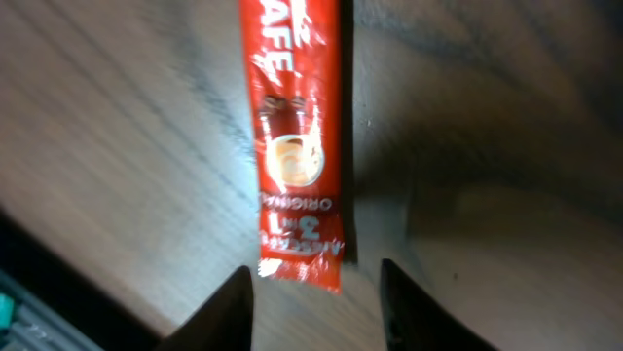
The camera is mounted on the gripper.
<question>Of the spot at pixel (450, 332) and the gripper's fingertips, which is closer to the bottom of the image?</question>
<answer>the spot at pixel (450, 332)</answer>
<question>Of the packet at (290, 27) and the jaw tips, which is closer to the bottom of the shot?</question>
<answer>the jaw tips</answer>
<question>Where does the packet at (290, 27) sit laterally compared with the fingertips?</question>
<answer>5 millimetres left</answer>
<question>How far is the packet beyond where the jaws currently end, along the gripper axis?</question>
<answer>roughly 21 millimetres</answer>
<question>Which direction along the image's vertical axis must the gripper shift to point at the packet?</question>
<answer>up</answer>
